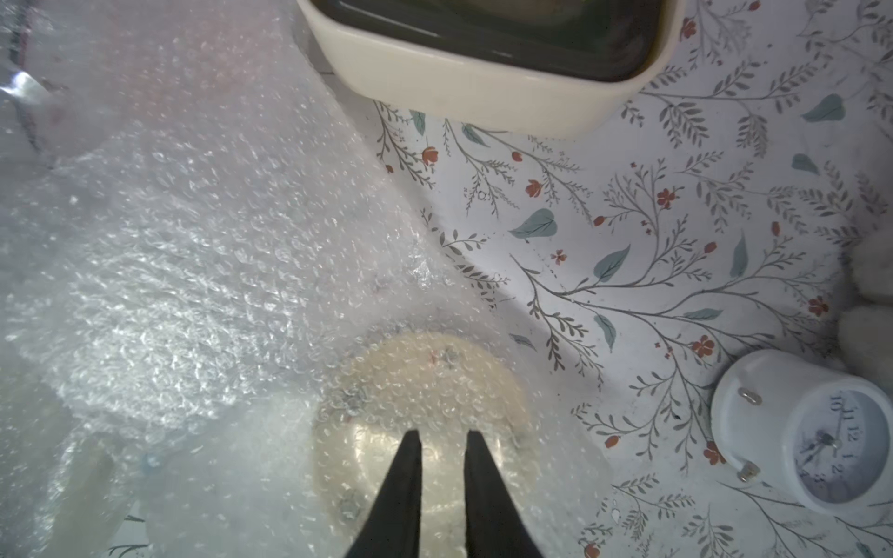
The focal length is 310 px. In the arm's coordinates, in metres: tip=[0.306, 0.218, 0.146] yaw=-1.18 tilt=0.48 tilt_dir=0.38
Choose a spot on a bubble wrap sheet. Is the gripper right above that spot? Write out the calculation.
Bubble wrap sheet: at (218, 256)
Spot straight below the gripper: (443, 350)
Gap right in the picture ≈ -0.136 m
Gap up in the picture ≈ 0.060 m
Picture right, in the arm's axes = (cos(yaw), sin(yaw)) = (cos(-1.18), sin(-1.18)) = (0.381, -0.925)
Picture up, in the arm's axes = (-sin(yaw), cos(yaw)) = (0.925, 0.381)
Move = gap right × picture right + gap up × picture up = -0.136 × (0.381, -0.925) + 0.060 × (0.925, 0.381) = (0.004, 0.149) m
Goal = tip + move = (0.306, 0.218) + (0.004, 0.149) = (0.310, 0.367) m
Distance to move = √(0.004² + 0.149²) = 0.149 m
Lined up (within 0.02 m)? 0.149 ≥ 0.02, so no
